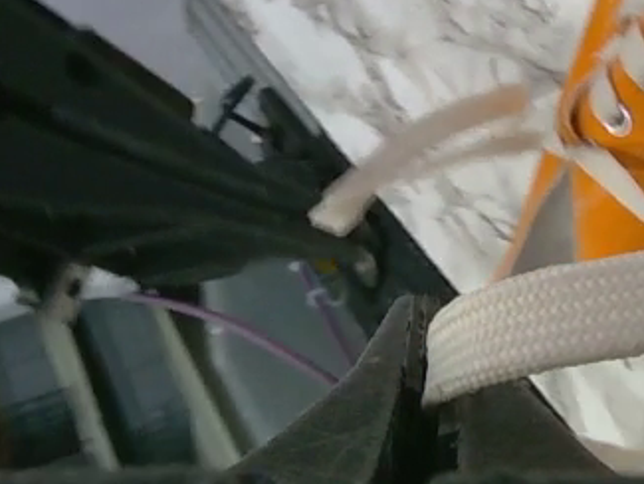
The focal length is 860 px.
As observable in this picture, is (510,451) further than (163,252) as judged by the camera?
No

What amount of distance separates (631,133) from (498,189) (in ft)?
0.60

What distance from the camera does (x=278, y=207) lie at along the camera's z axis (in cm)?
22.9

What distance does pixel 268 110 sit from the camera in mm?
689

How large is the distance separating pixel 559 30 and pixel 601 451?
0.20 meters

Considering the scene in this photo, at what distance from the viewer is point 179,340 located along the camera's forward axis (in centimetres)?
281.4

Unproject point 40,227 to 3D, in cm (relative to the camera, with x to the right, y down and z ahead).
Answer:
(-7.2, -0.4, 24.1)

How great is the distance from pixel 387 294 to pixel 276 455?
51.4 centimetres

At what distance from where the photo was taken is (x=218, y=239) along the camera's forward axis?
238 millimetres

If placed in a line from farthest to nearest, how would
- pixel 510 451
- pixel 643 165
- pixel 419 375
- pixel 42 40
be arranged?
pixel 643 165
pixel 42 40
pixel 419 375
pixel 510 451

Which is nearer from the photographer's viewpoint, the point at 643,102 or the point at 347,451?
the point at 347,451

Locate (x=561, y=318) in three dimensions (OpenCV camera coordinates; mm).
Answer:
(27, 9, 95)

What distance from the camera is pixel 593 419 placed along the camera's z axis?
16.03 inches

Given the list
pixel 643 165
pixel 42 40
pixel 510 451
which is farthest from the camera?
pixel 643 165

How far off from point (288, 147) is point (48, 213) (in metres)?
0.45

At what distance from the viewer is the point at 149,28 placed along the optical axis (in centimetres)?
84.1

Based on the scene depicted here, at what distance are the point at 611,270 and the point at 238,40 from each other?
67.4cm

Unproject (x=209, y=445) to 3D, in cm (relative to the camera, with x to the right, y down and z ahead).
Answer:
(-32.0, 60.1, 269.0)

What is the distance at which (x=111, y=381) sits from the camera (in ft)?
8.99

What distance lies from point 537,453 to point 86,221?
18.6 cm

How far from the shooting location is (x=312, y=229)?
23.0 centimetres

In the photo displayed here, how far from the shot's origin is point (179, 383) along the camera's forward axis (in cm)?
276.5
